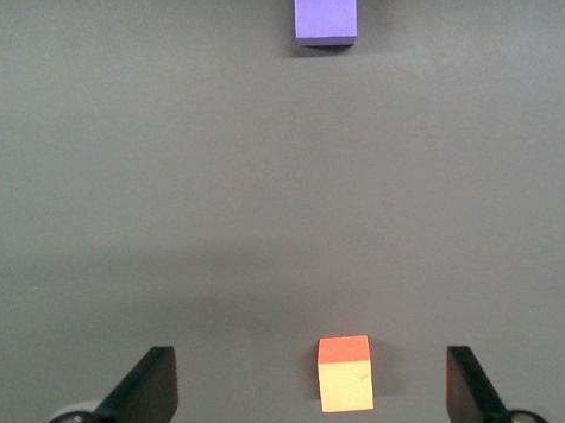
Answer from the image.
open gripper how much for the orange block in inches?
The orange block: about 2 inches.
The orange block — depth in inches?
Close to 21 inches.
how long the orange block in real life
In inches, please.
Looks like 3 inches.
